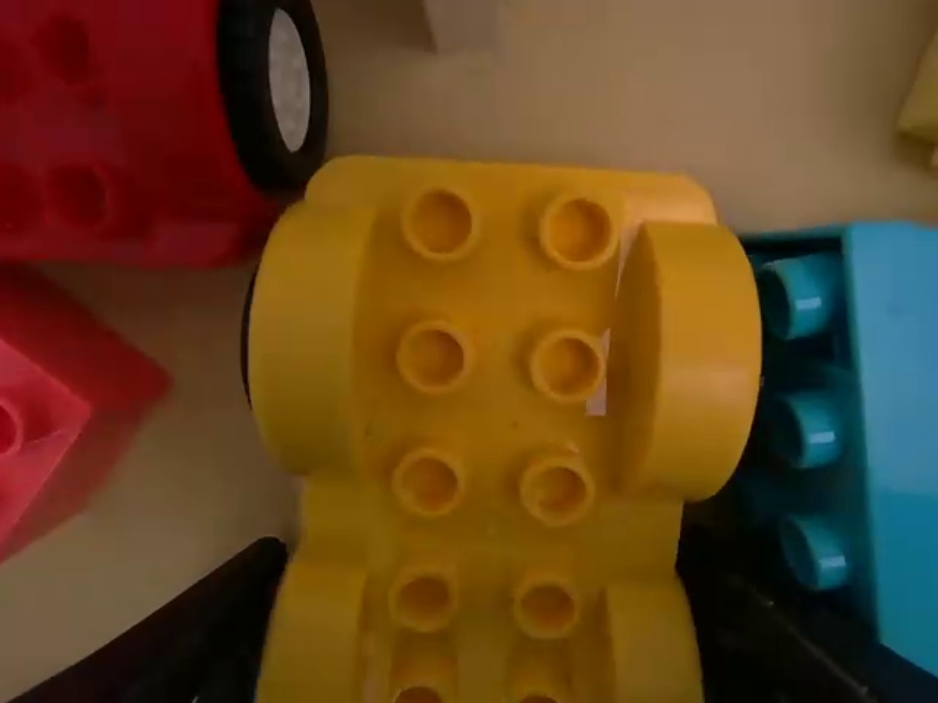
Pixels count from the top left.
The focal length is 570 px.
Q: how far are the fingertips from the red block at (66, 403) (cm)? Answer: ~6.7 cm.
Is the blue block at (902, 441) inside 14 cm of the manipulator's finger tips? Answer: Yes.
